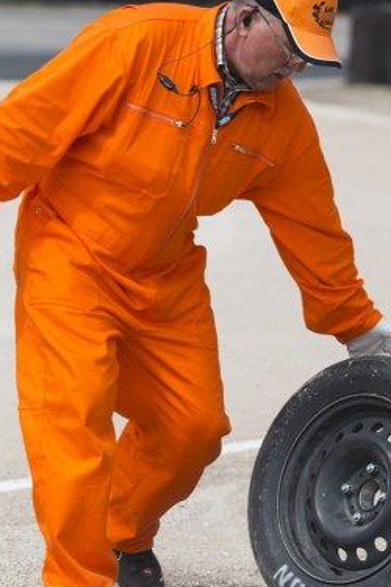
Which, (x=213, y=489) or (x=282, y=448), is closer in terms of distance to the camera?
(x=282, y=448)

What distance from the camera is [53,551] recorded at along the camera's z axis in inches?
202

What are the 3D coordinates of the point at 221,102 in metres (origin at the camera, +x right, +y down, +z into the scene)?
(0.07, -0.50, 5.18)

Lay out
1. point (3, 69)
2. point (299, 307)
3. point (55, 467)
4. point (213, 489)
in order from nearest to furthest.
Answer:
point (55, 467), point (213, 489), point (299, 307), point (3, 69)

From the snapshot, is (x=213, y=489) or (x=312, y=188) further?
(x=213, y=489)

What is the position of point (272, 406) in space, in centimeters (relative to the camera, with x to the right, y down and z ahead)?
(31, 45, 782)

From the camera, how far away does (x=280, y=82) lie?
526cm

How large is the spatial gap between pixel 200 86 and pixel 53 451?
102cm

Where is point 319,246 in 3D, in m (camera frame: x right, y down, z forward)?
(0.35, -0.13, 5.61)

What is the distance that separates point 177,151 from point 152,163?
0.07 m

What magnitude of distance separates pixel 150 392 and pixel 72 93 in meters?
0.89

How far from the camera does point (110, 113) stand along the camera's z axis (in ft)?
16.7

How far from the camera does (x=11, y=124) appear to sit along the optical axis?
506 cm

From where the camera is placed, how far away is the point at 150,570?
5.66m

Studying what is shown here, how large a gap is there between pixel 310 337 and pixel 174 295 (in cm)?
368

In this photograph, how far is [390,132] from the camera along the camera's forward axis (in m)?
15.9

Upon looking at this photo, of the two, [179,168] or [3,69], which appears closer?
[179,168]

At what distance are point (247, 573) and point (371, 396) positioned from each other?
0.83m

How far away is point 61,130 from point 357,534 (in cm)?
136

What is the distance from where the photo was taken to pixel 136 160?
5127 mm

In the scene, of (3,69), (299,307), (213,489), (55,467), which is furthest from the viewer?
(3,69)

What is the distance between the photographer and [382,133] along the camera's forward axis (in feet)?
51.7

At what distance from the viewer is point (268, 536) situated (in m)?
5.59
